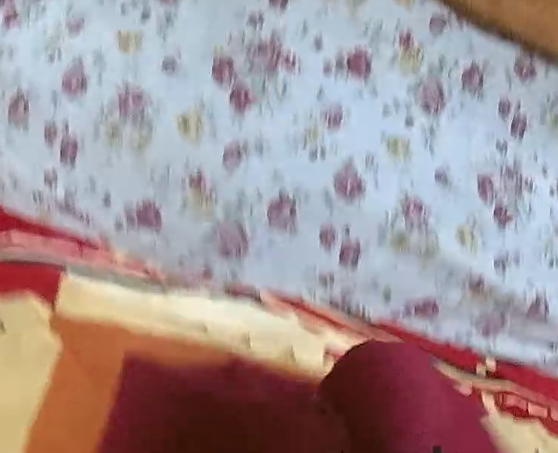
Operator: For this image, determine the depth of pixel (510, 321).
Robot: 40.9 cm
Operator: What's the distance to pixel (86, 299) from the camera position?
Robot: 34.7 cm
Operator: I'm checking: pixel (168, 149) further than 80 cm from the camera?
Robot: no
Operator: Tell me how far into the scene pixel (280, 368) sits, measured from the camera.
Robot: 34.2 cm
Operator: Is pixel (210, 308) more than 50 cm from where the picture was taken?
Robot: no
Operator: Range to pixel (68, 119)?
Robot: 37.0 cm
